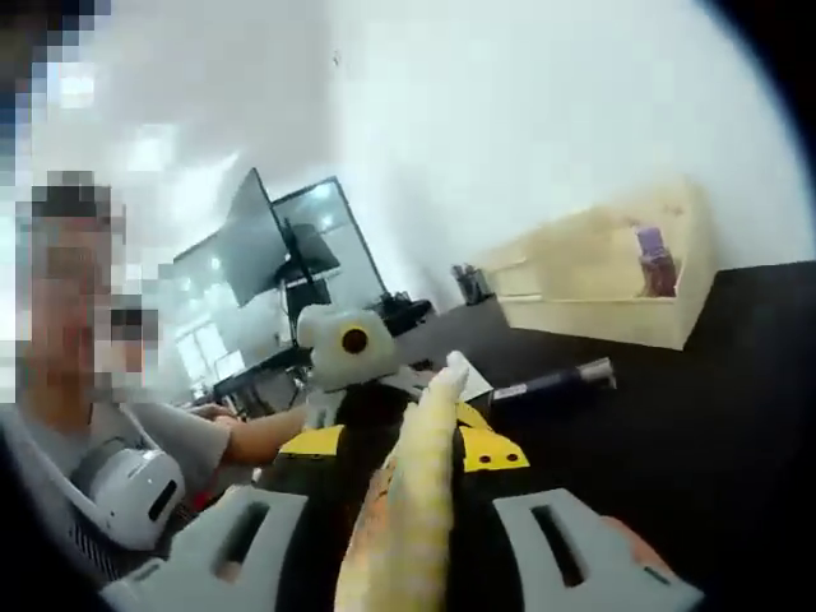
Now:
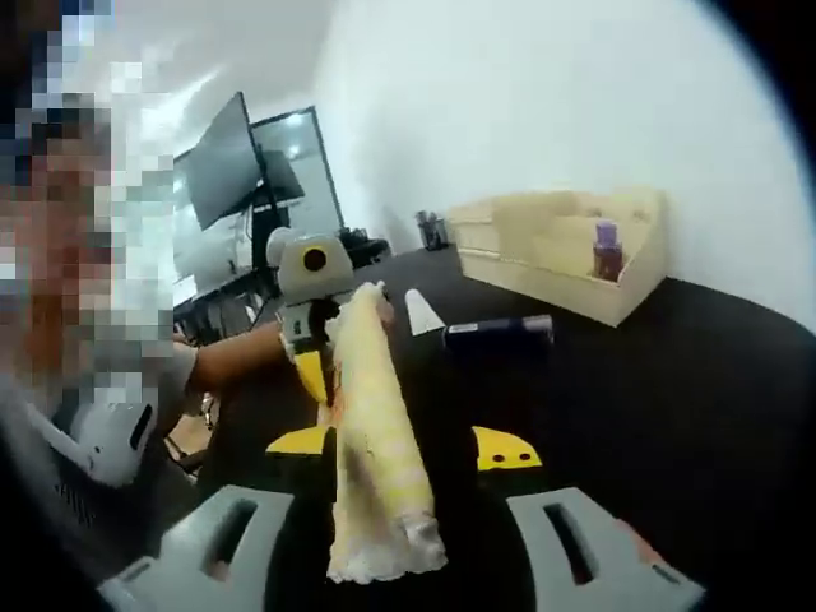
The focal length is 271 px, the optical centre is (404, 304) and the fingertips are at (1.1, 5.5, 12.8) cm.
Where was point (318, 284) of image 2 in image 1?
[358, 369]
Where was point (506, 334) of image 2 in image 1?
[561, 390]
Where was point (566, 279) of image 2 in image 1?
[617, 307]
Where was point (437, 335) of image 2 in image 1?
[483, 403]
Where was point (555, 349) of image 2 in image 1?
[619, 395]
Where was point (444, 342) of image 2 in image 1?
[490, 410]
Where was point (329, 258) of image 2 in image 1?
[369, 335]
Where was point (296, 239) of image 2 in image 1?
[327, 317]
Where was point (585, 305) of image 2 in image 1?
[644, 332]
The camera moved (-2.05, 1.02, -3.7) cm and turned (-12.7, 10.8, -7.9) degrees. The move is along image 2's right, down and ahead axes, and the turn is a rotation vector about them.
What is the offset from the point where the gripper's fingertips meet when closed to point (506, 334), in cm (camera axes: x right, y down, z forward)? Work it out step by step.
Match in image 1: (561, 390)
Lens distortion: too large to triangulate
Depth by eye ≈ 26.3 cm
Right of the camera ≈ 10.5 cm
Down from the camera ≈ 3.1 cm
Offset = (right, down, depth) − fingertips = (10.5, 3.1, 26.3) − (1.1, 5.5, 12.8) = (9.4, -2.4, 13.5) cm
Between the fingers? no
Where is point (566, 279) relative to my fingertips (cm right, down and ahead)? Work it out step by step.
Match in image 1: (617, 307)
Lens distortion: too large to triangulate
Depth by eye ≈ 29.2 cm
Right of the camera ≈ 20.1 cm
Down from the camera ≈ -3.1 cm
Offset = (right, down, depth) − fingertips = (20.1, -3.1, 29.2) − (1.1, 5.5, 12.8) = (19.0, -8.6, 16.4) cm
Between the fingers? no
